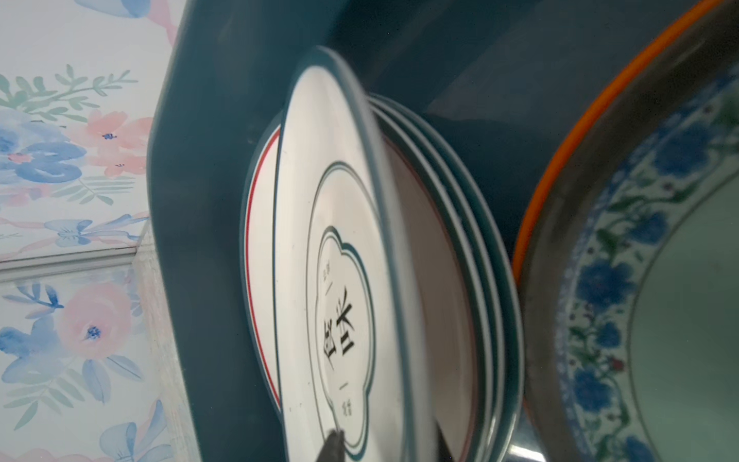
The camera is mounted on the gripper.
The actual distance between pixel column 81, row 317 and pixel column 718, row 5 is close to 37 inches.
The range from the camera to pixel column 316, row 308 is 6 inches.
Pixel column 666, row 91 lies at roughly 3 inches from the camera.
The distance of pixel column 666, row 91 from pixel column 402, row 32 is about 4 inches.
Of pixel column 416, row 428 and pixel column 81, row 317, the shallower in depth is pixel column 416, row 428.
